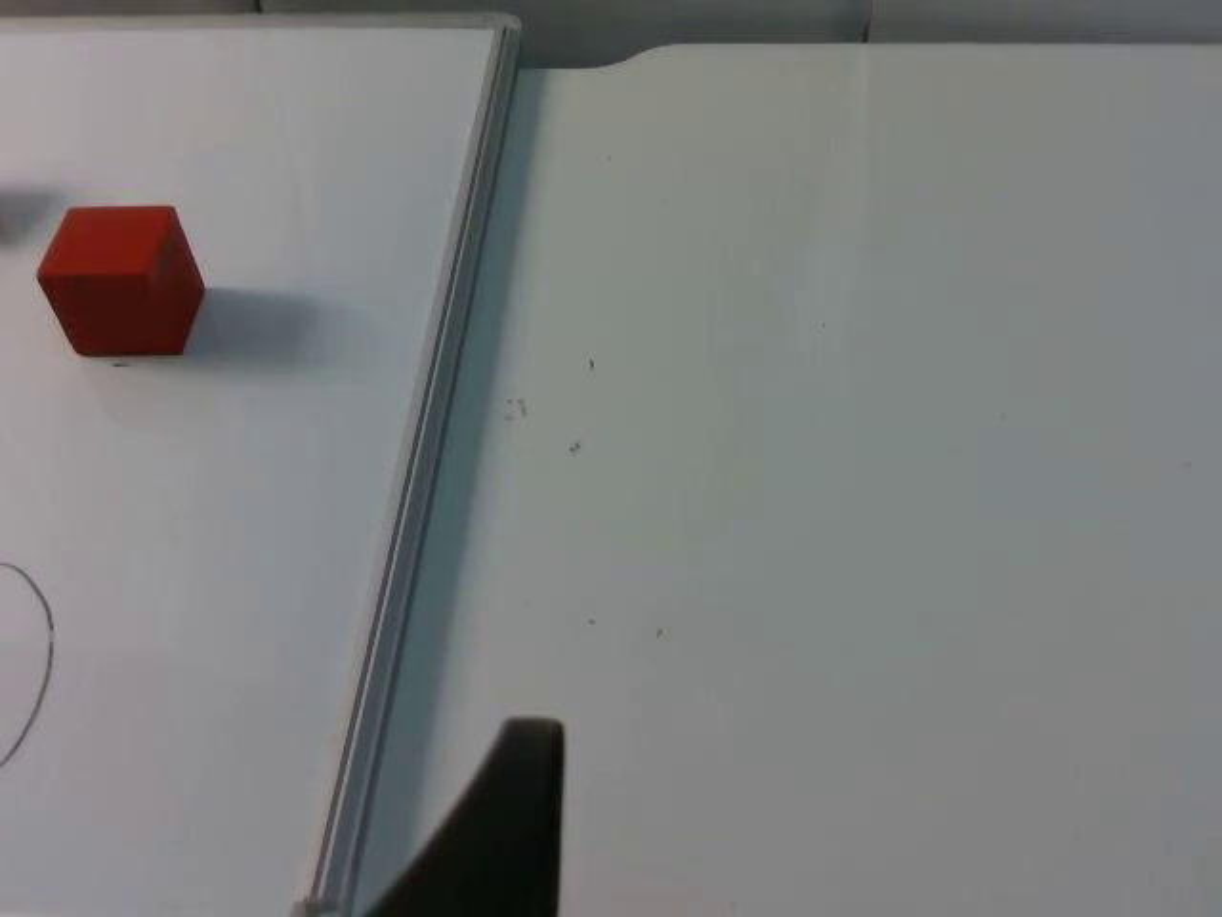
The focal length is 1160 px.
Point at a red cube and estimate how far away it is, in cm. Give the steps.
Pixel: (121, 281)
Edges: (121, 207), (121, 354)
Apparent size = 354 - 207 = 147 px
Real size ≈ 6.6 cm
Distance = focal length × real size / apparent size = 1160 × 6.6 / 147 = 52.1 cm
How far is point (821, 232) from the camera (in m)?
0.606
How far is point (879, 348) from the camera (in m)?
0.550
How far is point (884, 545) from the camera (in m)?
0.476
